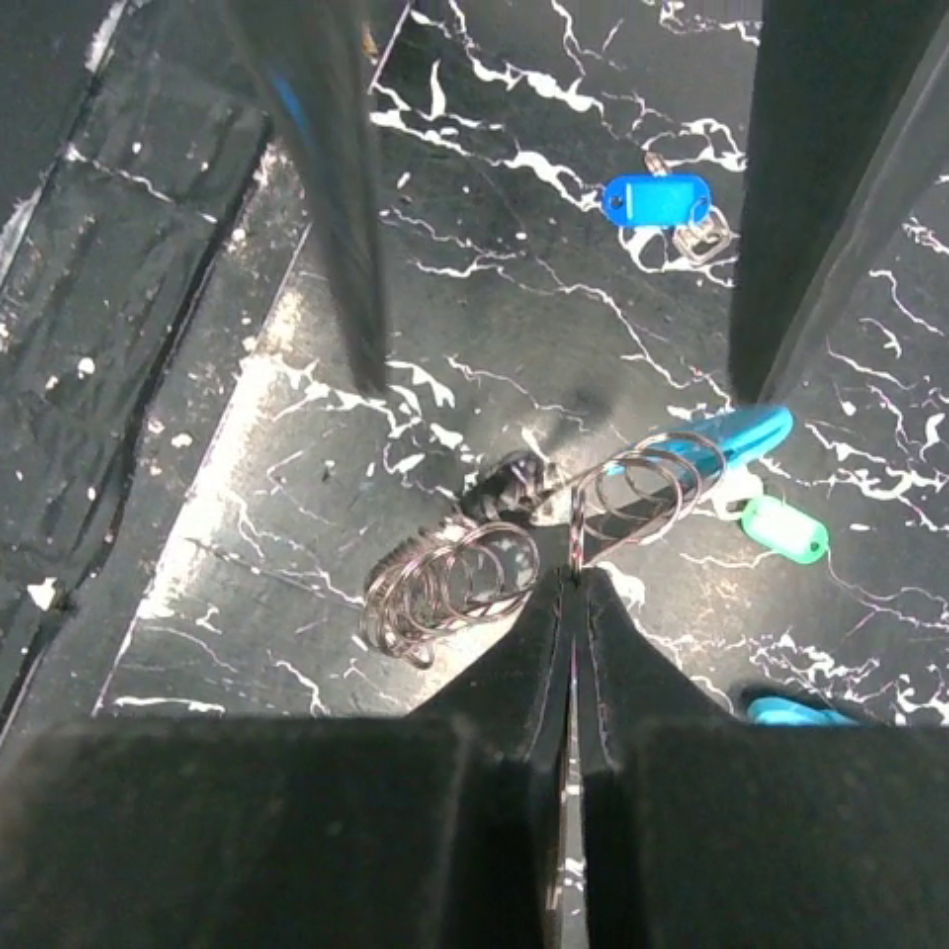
the small blue key at pixel column 637, row 198 range from camera - 34.3 cm
the small blue key at pixel column 637, row 198 actual length - 4.8 cm
breadth of the small blue key at pixel column 637, row 198 - 2.1 cm
